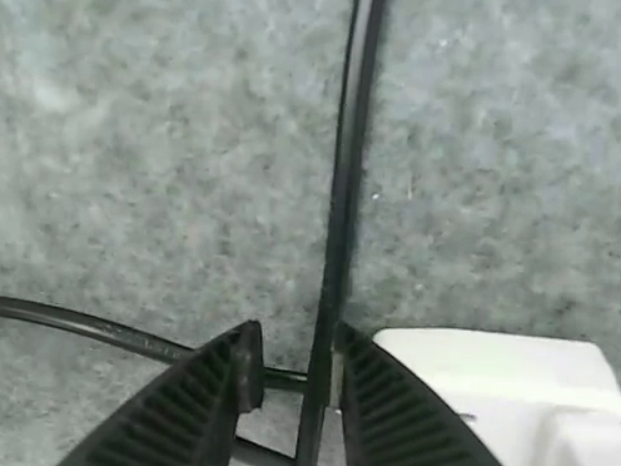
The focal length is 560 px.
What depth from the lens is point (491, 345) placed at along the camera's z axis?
123 mm

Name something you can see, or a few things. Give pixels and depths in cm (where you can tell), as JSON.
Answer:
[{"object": "white socket block", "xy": [496, 383], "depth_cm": 11.0}, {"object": "black cord", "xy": [348, 133]}]

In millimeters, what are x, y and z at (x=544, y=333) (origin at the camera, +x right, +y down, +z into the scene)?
(52, 23, 127)

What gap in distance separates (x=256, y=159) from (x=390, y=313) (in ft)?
0.152

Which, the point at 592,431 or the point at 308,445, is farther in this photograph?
the point at 308,445

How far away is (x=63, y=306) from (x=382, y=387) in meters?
0.083

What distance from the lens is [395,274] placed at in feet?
0.409

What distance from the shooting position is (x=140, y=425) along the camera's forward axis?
9.3 centimetres

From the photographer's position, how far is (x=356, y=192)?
0.384ft

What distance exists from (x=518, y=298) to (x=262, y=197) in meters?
0.060

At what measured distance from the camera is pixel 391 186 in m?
0.116

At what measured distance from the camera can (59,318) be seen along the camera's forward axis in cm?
13.7

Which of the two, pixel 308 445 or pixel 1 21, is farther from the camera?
pixel 308 445

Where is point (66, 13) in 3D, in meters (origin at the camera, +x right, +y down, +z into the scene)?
(-0.046, -0.042, 0.109)

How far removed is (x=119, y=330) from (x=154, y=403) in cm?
4.5

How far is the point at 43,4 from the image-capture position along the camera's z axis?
109mm

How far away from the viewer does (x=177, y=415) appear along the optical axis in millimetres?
96

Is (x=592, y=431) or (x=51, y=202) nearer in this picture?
(x=592, y=431)
